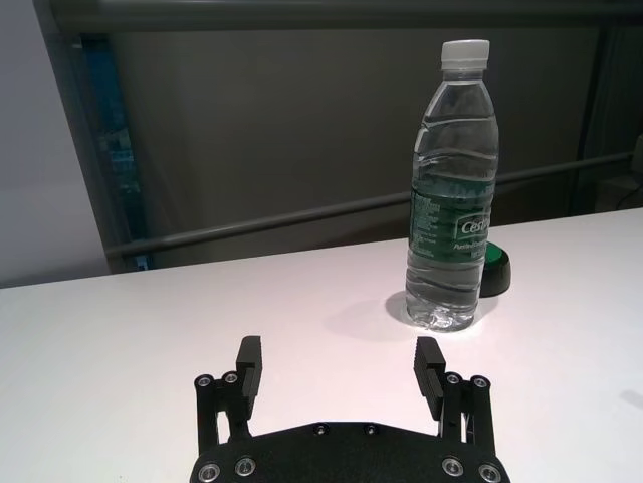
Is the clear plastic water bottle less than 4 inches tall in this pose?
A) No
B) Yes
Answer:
A) No
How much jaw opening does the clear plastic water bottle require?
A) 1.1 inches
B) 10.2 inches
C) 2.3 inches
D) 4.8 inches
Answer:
C) 2.3 inches
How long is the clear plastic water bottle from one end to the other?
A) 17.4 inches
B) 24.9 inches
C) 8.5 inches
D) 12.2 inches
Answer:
C) 8.5 inches
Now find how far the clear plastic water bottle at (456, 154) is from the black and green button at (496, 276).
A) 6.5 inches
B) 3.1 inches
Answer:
A) 6.5 inches
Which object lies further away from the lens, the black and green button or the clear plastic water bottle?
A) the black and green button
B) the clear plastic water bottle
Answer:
A) the black and green button
